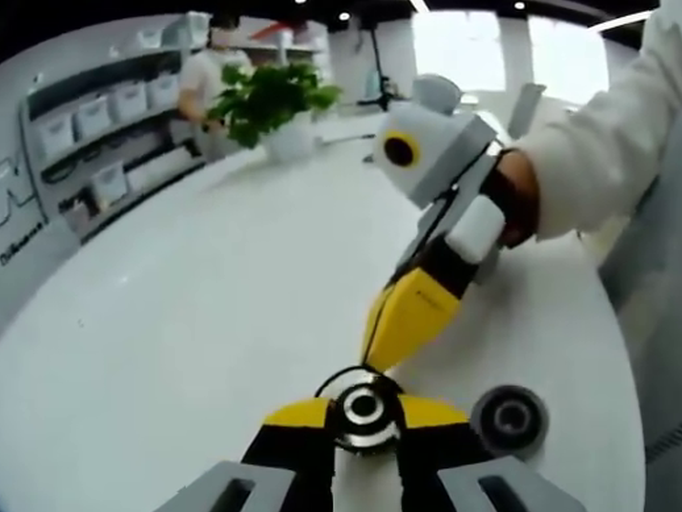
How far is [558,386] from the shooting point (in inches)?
4.50

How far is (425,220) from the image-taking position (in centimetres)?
19.2

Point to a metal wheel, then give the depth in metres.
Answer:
(364, 408), 0.114 metres

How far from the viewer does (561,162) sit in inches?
5.46

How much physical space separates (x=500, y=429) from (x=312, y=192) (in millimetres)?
421

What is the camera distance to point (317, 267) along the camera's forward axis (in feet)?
0.867

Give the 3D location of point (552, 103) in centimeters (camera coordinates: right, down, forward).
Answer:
(371.8, -283.2, 340.5)

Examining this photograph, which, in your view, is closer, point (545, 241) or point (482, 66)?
point (545, 241)

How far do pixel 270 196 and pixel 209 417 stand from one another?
1.315 feet

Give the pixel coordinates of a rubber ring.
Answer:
(335, 383)

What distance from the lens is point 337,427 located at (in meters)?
0.109

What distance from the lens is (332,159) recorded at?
0.646 metres

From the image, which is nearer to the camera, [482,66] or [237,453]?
[237,453]

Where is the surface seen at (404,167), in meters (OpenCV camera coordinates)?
(0.043, -0.061, 0.183)

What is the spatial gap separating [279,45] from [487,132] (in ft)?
12.120

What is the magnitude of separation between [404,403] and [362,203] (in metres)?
0.309

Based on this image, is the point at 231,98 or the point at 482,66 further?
the point at 482,66

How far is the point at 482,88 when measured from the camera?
12.705 ft

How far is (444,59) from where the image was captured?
386.0 cm
